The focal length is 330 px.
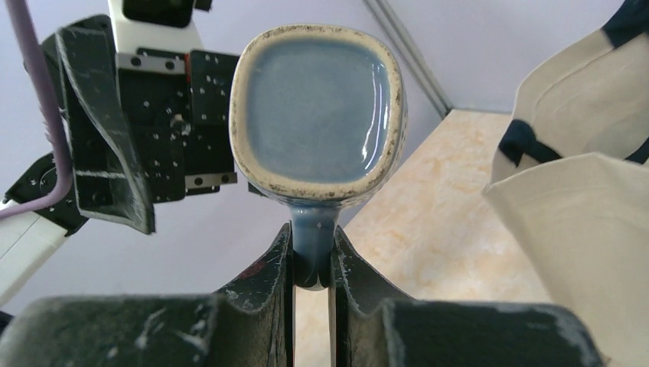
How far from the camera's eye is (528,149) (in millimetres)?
276

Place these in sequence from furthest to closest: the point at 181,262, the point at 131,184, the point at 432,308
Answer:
the point at 181,262 → the point at 131,184 → the point at 432,308

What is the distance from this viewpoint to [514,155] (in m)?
0.279

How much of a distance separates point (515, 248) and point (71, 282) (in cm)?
77.7

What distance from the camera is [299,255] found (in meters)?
0.114

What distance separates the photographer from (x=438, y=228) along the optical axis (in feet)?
1.887

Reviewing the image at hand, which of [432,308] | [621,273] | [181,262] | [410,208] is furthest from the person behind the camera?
[181,262]

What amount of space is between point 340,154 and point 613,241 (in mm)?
242

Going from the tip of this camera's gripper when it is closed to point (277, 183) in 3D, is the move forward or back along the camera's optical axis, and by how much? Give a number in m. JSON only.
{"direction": "back", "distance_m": 0.056}

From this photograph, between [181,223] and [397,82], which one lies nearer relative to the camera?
[397,82]

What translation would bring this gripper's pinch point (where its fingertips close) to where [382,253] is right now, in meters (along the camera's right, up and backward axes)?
(0.112, -0.107, -0.475)

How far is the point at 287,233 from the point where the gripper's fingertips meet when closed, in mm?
25

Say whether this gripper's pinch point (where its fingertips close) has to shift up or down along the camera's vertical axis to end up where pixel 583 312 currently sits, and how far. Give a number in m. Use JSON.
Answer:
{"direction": "down", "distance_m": 0.091}

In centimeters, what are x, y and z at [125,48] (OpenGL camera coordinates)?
(-12.1, 8.3, -19.9)

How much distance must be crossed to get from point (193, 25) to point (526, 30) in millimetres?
501

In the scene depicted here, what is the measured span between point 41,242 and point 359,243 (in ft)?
1.697

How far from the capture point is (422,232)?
593 mm

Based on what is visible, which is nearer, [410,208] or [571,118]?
[571,118]

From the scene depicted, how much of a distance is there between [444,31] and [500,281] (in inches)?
18.49

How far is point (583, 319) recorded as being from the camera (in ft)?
0.962

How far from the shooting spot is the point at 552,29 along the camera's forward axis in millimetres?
470

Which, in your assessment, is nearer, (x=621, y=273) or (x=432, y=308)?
(x=432, y=308)

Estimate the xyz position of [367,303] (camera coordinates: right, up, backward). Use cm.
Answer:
(0.9, -2.4, -6.7)

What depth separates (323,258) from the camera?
0.373ft

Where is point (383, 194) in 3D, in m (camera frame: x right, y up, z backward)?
(0.131, -0.020, -0.744)

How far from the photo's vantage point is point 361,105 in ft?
0.295
